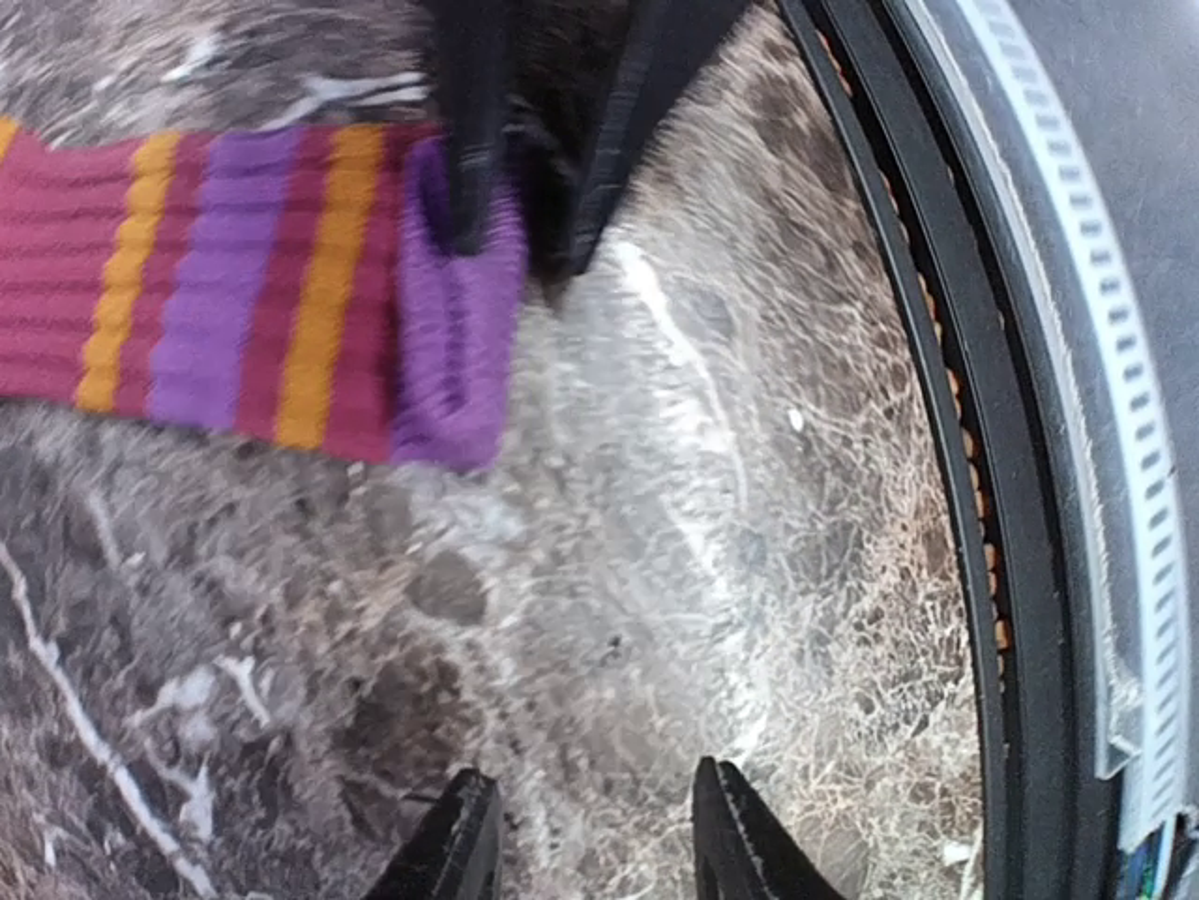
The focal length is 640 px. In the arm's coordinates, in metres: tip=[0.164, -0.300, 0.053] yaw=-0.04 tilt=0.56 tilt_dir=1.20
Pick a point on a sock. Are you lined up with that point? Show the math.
Sock: pixel (255, 285)
Spot straight below the gripper: (561, 721)
Offset right in the picture ≈ -0.065 m
Offset up in the picture ≈ 0.093 m
Picture right, in the arm's axes = (cos(yaw), sin(yaw)) = (cos(-0.04), sin(-0.04)) = (0.999, -0.040)
Picture up, in the arm's axes = (-sin(yaw), cos(yaw)) = (0.040, 0.999)
Move = offset right × picture right + offset up × picture up = -0.065 × (0.999, -0.040) + 0.093 × (0.040, 0.999) = (-0.061, 0.096) m
Target = tip + move = (0.164, -0.300) + (-0.061, 0.096) = (0.103, -0.204) m
Distance to move = √((-0.061)² + 0.096²) = 0.114 m
Lined up (within 0.02 m)? 0.114 ≥ 0.02, so no
